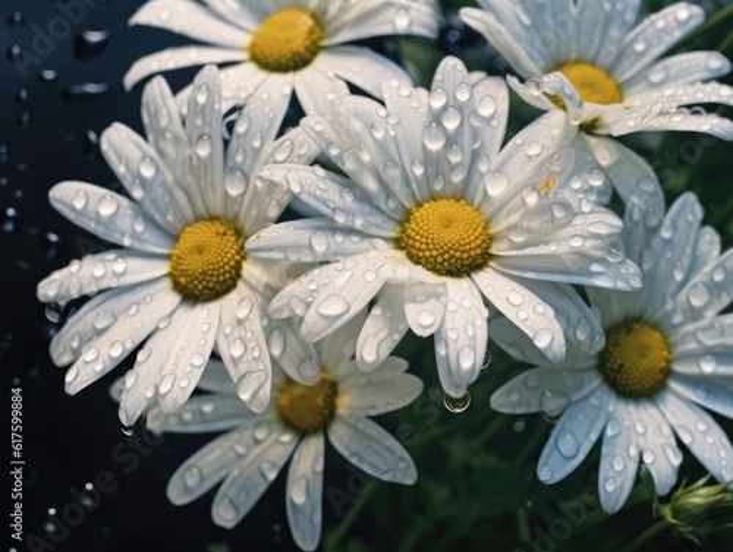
The white daisy flower seen at column 441, row 227 appears at a camera distance of nine inches.
The photo places the white petal seen at column 207, row 142 at a depth of nine inches.
The yellow pollen disc seen at column 446, row 237 is at a depth of nine inches.
From the lens, point column 38, row 46 is about ten inches away.
The distance from the camera to point column 198, row 337 comes out to nine inches.
From the viewpoint of this photo, point column 213, row 210 is nine inches away.
The scene depth at point column 159, row 327 is nine inches.
